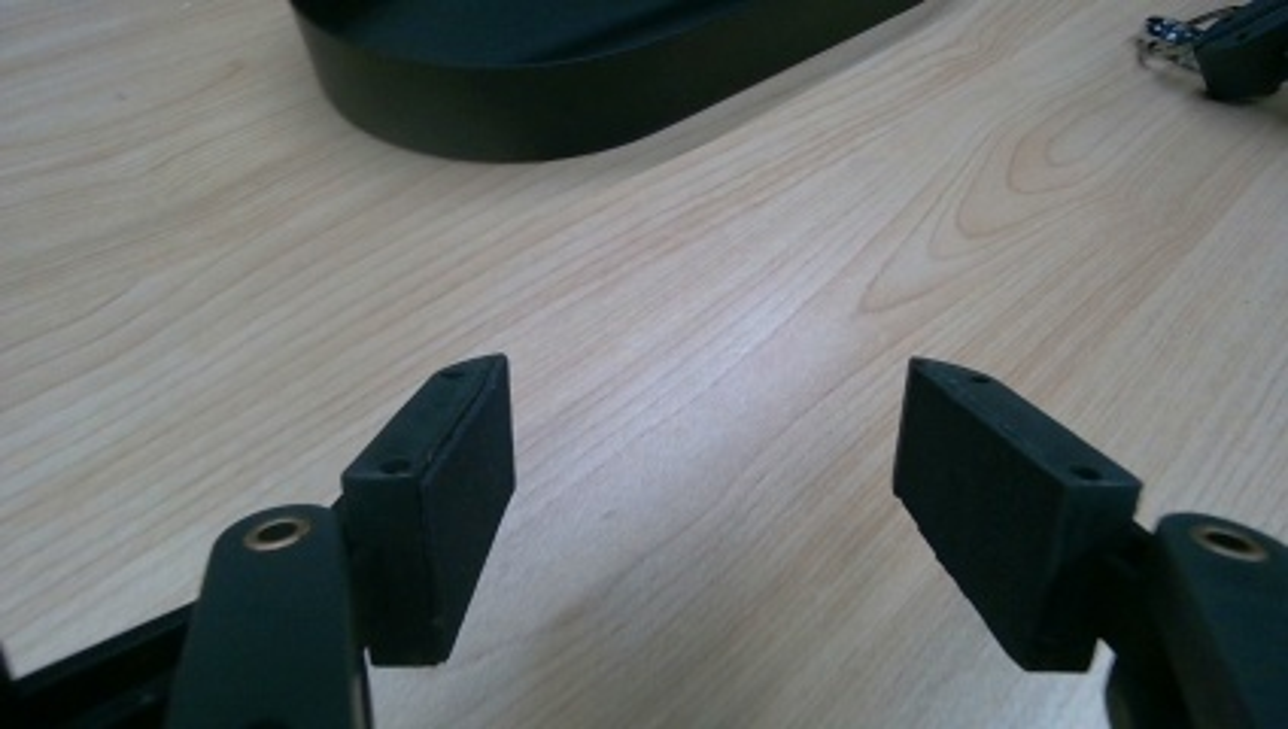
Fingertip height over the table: 3.1 centimetres
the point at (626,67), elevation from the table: 2.3 centimetres
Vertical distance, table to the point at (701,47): 2.1 centimetres
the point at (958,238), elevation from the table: 0.0 centimetres
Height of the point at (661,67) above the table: 2.0 centimetres
